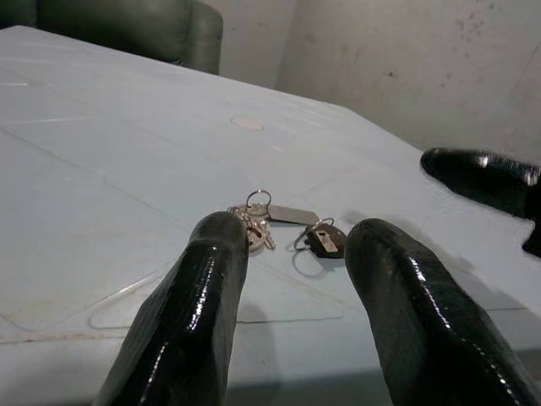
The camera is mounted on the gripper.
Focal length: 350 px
For this image, is the camera closer to the surface at x=25, y=141 or not, when compared with the surface at x=447, y=233? Answer in JSON. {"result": true}
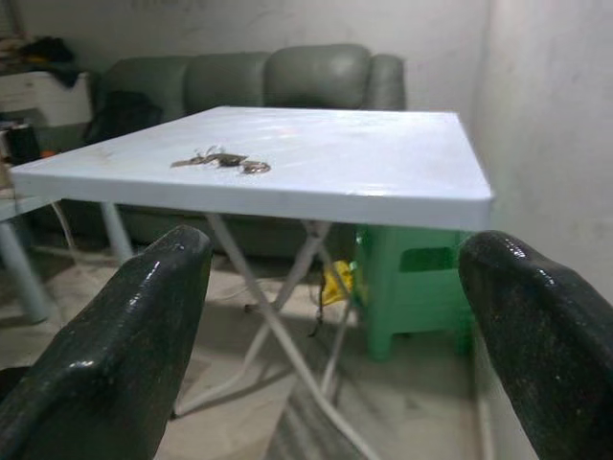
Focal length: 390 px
For this image, is the camera closer to the surface at x=297, y=361 or not, when compared with the tabletop at pixel x=383, y=183? Answer in JSON. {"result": false}
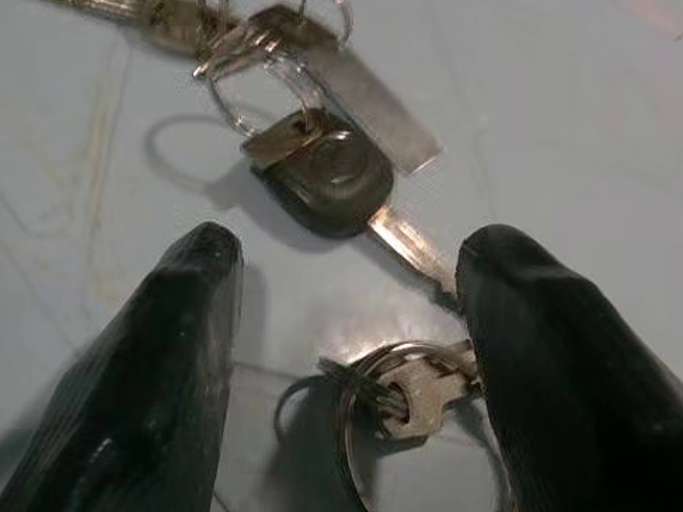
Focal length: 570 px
For this image, is the camera closer to the black-headed key at pixel x=330, y=178 or not, when compared with the surface at x=586, y=69? Answer in JSON. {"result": true}
